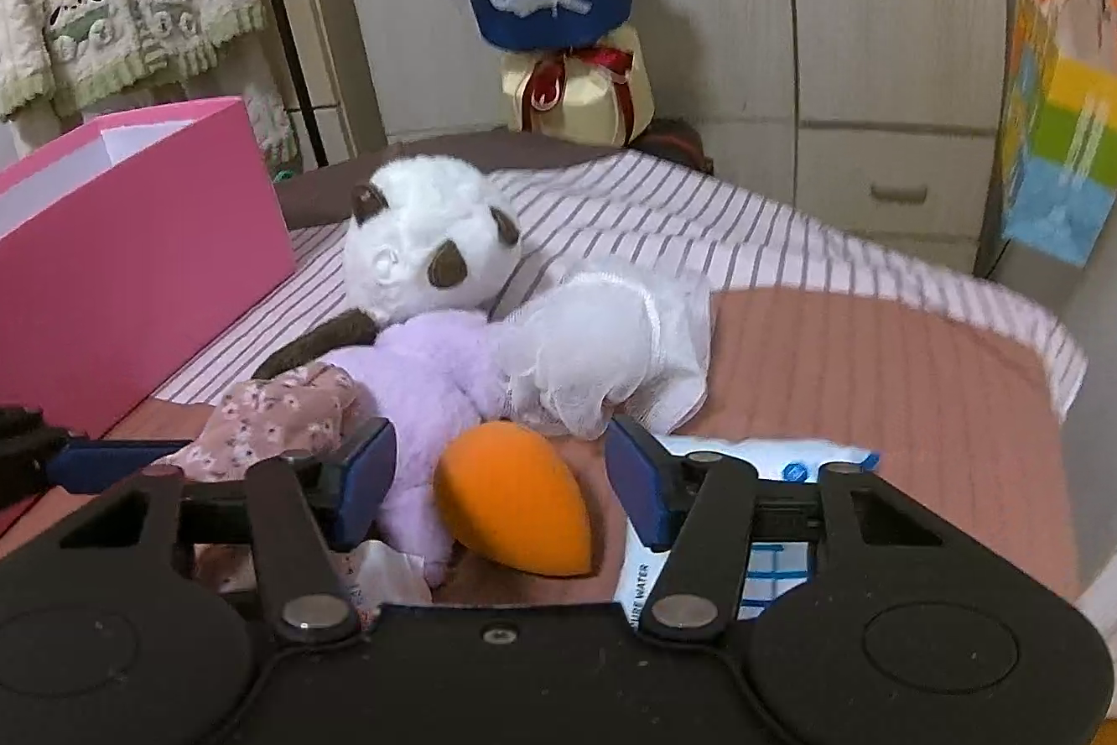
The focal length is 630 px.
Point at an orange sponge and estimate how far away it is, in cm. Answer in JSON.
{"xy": [514, 497], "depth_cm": 16.6}
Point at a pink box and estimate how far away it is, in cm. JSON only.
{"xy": [96, 275], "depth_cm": 24.6}
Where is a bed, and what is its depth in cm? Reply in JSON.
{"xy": [866, 368], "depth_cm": 22.0}
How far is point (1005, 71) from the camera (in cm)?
66.1
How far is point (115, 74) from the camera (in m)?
0.884
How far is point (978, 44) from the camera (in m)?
0.662
